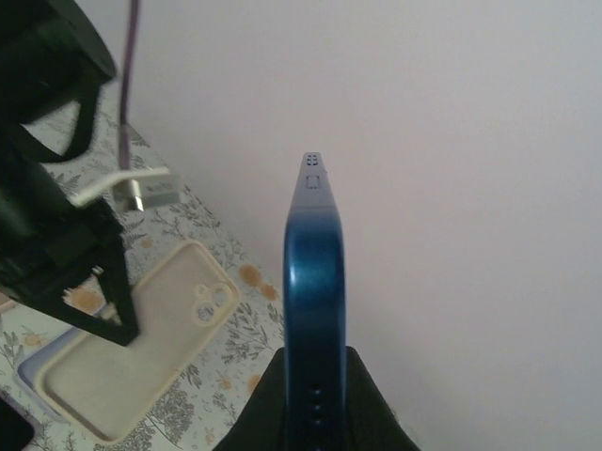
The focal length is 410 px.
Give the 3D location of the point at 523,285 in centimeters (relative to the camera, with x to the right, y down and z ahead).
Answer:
(27.4, 7.4, 48.7)

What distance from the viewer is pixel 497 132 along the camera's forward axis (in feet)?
1.454

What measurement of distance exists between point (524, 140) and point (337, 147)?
22.4 centimetres

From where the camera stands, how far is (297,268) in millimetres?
62

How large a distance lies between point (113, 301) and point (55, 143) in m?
0.398

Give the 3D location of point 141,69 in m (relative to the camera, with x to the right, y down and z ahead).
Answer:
(-0.254, -0.248, 0.652)

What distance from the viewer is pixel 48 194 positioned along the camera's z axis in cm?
24.9

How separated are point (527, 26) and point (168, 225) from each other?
51.5 cm

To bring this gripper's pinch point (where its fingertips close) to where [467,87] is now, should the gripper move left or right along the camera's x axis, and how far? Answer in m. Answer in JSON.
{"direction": "right", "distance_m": 0.180}

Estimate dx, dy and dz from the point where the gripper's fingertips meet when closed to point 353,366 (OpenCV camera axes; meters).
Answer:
(0.006, -0.007, -0.015)

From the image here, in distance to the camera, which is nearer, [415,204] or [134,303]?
[134,303]

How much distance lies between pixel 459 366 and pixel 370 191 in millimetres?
283

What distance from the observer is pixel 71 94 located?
0.745 ft

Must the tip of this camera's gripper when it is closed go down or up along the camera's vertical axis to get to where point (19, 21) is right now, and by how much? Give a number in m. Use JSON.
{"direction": "up", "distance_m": 0.135}

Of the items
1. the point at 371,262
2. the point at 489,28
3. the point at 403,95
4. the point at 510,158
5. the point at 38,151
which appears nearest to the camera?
the point at 38,151

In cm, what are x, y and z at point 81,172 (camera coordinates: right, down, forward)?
(-30.9, -7.5, 57.6)

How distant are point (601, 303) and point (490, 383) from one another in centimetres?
18.5

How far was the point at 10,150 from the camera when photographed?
23.6 cm

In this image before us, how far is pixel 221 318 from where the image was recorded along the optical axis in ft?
1.132

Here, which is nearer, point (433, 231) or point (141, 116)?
point (433, 231)

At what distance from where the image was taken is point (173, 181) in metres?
0.310

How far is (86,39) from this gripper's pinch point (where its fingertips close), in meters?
0.226

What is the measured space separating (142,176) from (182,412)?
293mm

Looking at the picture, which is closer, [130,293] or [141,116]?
[130,293]

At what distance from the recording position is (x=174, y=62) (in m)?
0.617

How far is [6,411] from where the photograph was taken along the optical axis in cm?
35.9

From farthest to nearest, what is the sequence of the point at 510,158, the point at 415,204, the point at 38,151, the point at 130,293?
the point at 415,204 → the point at 510,158 → the point at 130,293 → the point at 38,151
